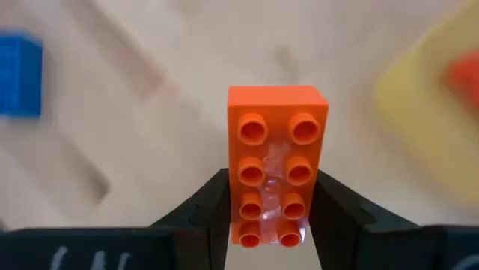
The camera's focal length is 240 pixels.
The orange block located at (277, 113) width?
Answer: 3cm.
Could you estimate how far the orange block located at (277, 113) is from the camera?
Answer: 8cm.
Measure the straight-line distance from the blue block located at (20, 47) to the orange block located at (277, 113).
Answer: 22cm.
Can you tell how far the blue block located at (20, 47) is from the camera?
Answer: 19cm.
